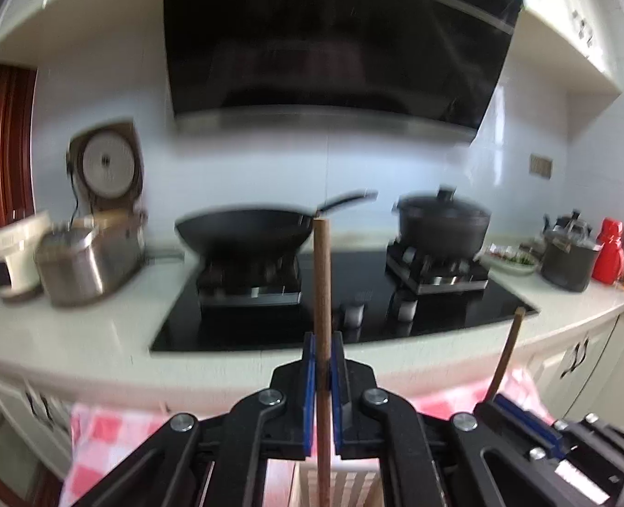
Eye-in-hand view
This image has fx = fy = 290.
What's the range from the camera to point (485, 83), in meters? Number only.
0.609
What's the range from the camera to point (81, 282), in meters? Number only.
0.485
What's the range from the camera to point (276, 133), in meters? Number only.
0.797
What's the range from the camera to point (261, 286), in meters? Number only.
0.558
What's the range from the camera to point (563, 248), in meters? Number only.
0.568
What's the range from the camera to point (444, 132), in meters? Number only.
0.762
